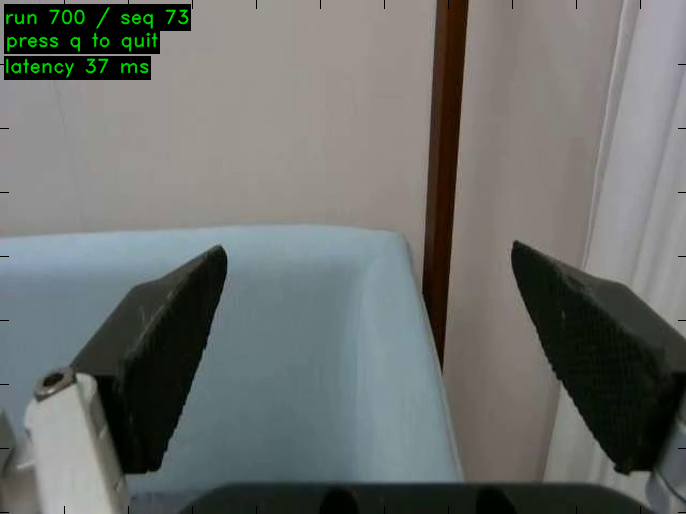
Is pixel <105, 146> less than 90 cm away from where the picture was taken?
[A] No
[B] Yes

[B]

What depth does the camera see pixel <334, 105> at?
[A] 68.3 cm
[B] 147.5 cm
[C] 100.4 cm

[A]

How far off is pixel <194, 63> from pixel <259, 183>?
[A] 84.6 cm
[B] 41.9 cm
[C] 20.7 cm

[C]

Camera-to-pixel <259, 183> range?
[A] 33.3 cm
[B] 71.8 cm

[B]

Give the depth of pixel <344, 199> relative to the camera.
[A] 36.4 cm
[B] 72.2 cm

[B]

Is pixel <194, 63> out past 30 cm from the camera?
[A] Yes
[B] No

[A]

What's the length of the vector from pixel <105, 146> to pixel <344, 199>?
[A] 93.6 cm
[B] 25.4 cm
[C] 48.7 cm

[C]

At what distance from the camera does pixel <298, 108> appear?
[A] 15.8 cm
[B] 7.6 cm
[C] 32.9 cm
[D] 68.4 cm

[D]

